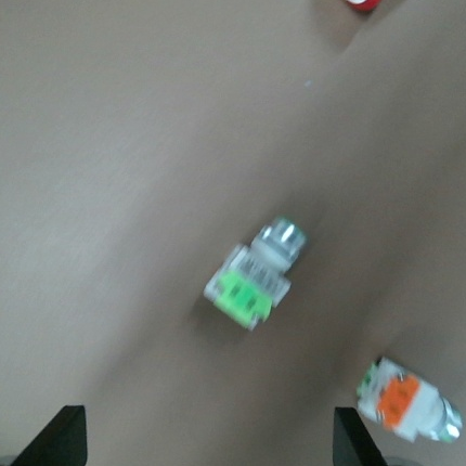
Please estimate the fingertips' distance from the green button at (253, 277). Use cm.
=> 10.1 cm
